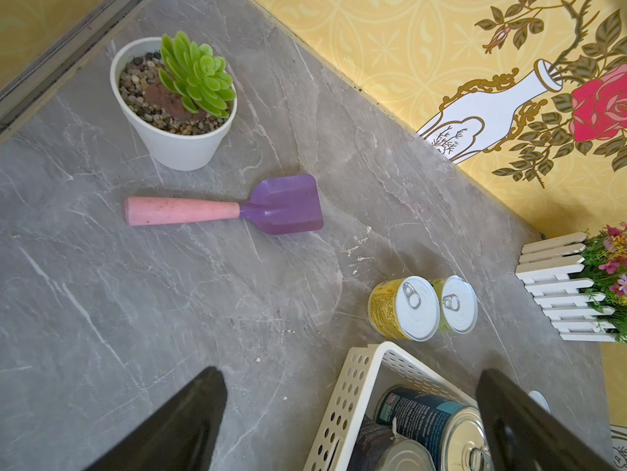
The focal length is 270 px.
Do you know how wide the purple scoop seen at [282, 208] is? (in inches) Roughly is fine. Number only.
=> 3
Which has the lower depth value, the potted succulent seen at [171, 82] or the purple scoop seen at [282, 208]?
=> potted succulent
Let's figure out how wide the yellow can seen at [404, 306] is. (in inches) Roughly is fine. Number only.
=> 4
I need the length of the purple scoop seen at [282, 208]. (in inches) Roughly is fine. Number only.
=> 4
